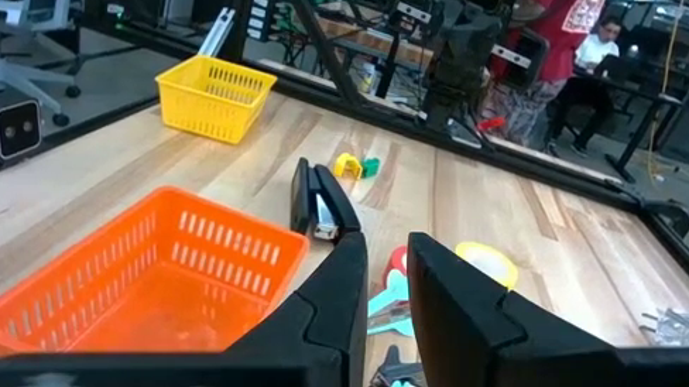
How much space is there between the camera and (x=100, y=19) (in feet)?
2.62

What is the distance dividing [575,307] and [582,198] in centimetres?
33.9

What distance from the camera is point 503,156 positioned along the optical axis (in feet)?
2.49

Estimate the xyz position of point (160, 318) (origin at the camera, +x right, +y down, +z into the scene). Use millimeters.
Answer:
(-118, 80, 298)

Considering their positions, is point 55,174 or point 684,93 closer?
point 55,174

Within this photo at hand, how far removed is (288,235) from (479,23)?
0.36 m

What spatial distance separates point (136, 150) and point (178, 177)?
6.4cm

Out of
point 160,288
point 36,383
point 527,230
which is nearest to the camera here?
point 36,383

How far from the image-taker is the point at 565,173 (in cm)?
78.7

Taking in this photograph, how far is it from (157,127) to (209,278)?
27.0 centimetres

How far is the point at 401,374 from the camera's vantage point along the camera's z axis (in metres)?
0.30

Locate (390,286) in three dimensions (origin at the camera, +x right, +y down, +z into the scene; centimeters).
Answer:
(3.7, 7.4, 36.7)

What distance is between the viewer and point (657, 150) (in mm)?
3623

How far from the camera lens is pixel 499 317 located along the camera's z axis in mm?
68

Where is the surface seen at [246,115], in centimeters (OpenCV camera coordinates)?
(-11.2, -9.0, 52.7)

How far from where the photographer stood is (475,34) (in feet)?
1.72

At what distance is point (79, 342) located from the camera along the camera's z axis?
0.27 m

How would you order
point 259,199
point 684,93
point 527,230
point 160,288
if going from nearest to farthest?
point 160,288, point 259,199, point 527,230, point 684,93

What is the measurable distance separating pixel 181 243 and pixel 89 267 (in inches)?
3.12

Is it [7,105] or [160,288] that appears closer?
[160,288]

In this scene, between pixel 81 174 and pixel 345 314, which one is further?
pixel 81 174

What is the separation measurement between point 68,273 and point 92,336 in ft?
0.17

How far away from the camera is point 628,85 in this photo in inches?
136.69
